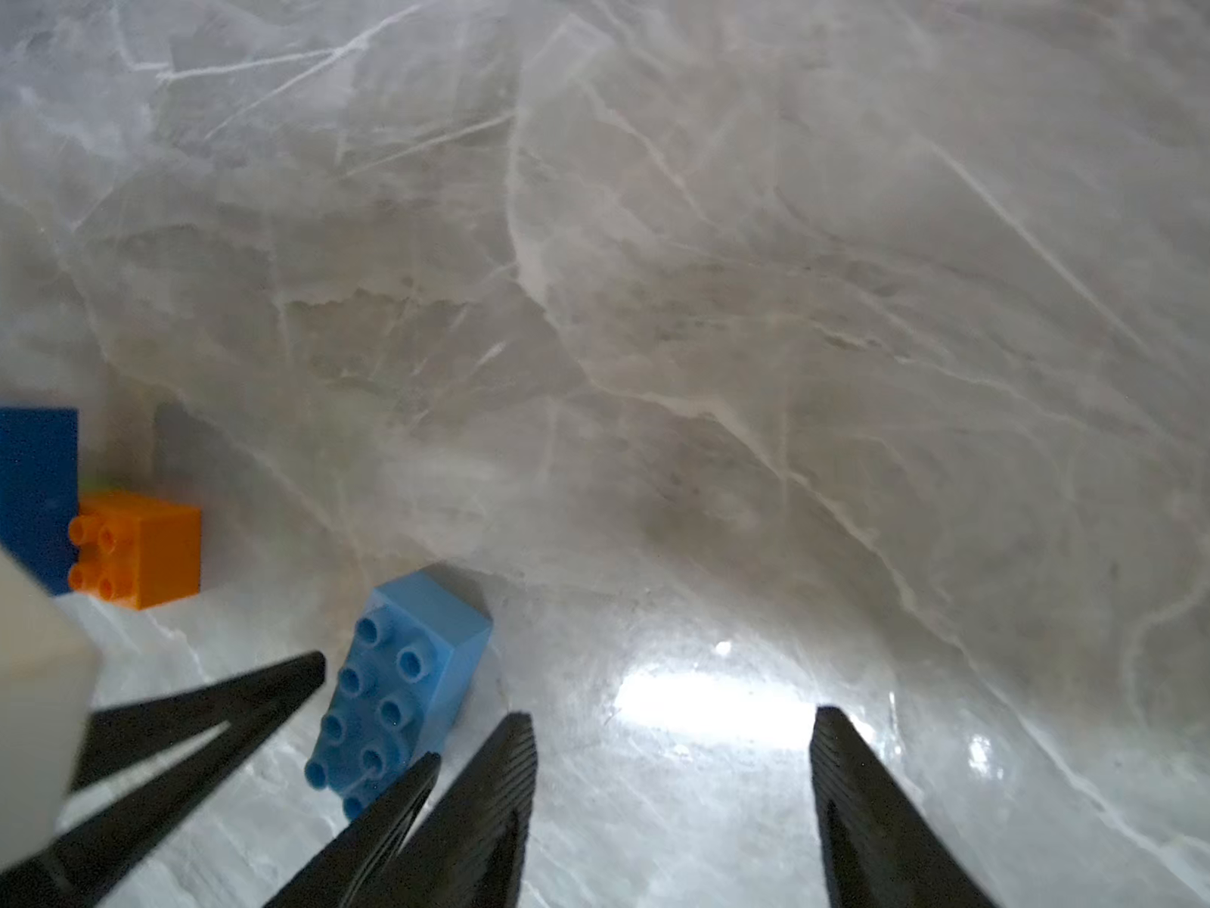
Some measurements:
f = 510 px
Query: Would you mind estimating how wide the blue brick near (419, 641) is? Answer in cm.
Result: roughly 3.6 centimeters
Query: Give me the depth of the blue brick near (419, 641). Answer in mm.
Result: 144 millimeters or so.
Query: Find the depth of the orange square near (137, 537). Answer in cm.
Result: 17.7 centimeters, roughly.
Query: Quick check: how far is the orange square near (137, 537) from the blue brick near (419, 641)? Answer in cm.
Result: Estimated: 12.2 centimeters.
